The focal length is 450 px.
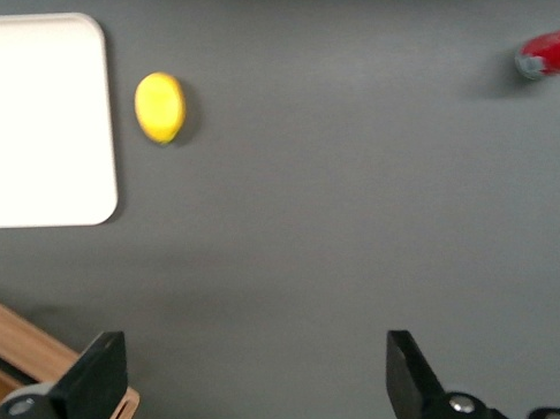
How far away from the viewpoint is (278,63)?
0.558 m

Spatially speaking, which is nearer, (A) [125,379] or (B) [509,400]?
(A) [125,379]

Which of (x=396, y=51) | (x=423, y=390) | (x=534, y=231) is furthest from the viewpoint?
(x=534, y=231)

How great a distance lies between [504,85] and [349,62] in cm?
20.3

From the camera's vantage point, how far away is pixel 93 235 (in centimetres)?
60.4

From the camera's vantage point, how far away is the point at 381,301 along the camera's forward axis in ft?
2.036

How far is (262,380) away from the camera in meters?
0.645

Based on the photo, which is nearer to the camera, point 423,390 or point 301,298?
point 423,390

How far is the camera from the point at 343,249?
0.606m

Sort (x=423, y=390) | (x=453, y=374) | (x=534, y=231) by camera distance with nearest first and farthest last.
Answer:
1. (x=423, y=390)
2. (x=534, y=231)
3. (x=453, y=374)

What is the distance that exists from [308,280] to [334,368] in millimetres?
138

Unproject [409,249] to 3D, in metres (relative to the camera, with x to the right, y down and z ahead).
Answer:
(0.176, 0.054, 0.606)

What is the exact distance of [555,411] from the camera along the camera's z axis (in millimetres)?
94

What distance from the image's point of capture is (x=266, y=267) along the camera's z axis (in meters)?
0.611

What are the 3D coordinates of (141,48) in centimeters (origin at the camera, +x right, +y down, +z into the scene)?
(-17.7, -20.5, 55.5)

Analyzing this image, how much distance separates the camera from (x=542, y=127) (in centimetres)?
57.4

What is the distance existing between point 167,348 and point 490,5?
24.73 inches

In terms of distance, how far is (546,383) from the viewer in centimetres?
64.6

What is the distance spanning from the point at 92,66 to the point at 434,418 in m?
0.584

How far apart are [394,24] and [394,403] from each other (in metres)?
0.521

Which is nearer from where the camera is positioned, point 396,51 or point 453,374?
point 396,51

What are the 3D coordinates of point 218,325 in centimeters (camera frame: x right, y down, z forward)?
(-8.6, 16.1, 62.8)

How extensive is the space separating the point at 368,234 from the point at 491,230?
167mm
